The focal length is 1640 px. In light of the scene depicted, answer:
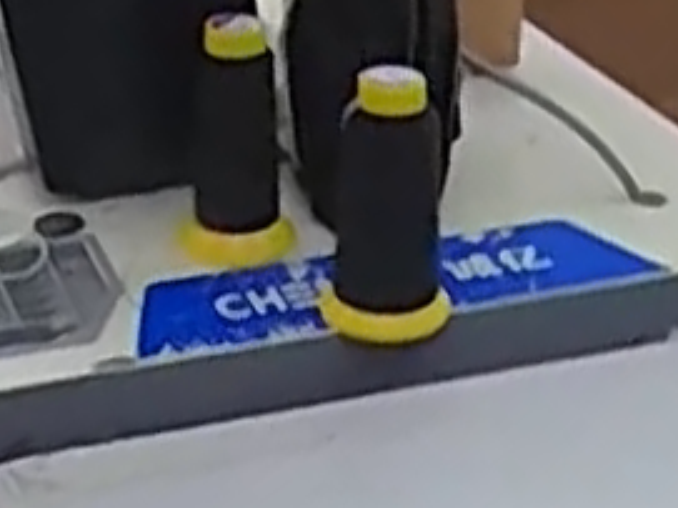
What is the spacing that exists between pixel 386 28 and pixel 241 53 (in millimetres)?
92

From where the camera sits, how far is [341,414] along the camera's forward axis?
2.402ft

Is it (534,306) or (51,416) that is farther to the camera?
(534,306)

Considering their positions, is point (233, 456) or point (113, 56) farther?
point (113, 56)

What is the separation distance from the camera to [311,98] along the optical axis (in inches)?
35.71

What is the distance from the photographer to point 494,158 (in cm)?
91.4

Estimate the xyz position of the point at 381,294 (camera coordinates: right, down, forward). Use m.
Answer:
(0.020, 0.019, 0.764)

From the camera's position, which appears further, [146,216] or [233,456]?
[146,216]

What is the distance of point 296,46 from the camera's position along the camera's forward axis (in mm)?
894

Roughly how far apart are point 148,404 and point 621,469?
0.770 ft

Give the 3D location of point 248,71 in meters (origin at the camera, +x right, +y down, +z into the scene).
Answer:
(-0.044, -0.090, 0.810)

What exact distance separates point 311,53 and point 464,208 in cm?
12.2

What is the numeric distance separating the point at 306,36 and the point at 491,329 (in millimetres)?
210

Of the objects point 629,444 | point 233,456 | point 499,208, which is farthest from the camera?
point 499,208

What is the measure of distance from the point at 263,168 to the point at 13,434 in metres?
0.211

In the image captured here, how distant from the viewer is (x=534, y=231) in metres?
0.843

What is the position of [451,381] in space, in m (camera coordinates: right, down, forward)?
(0.052, 0.059, 0.756)

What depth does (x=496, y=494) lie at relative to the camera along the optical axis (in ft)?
2.533

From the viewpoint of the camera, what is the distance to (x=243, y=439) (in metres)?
0.713

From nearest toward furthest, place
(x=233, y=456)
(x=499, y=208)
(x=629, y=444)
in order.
(x=233, y=456) < (x=629, y=444) < (x=499, y=208)

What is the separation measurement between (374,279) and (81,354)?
139mm

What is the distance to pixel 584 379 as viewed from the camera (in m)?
0.767

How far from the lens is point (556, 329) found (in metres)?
0.798
